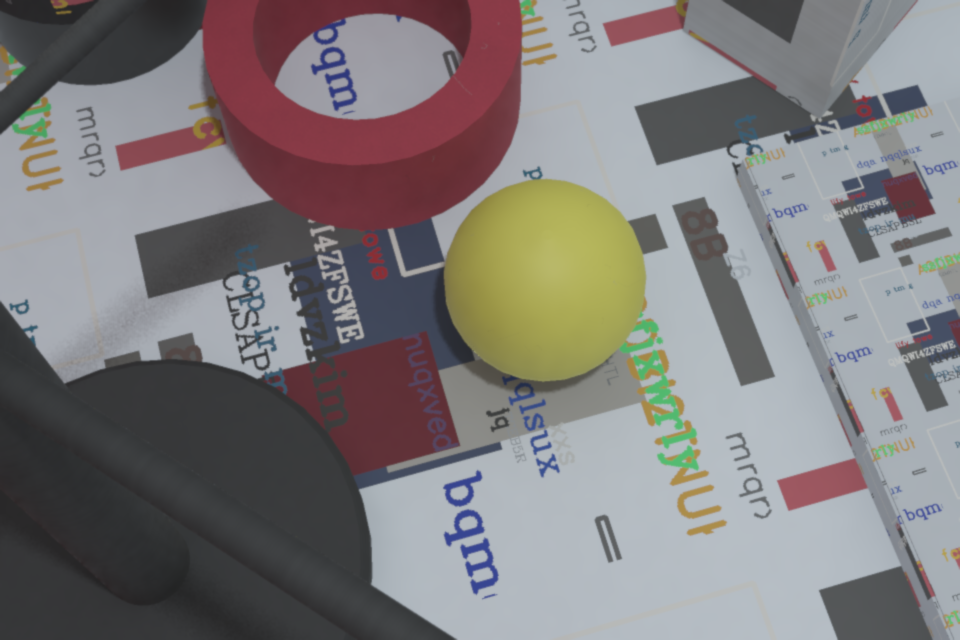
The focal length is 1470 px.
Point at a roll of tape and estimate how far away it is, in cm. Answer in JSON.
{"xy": [374, 153], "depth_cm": 49.1}
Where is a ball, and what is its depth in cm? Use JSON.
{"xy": [545, 279], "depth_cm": 45.4}
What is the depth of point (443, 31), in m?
0.562
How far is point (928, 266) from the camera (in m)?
0.506
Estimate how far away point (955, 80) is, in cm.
55.4
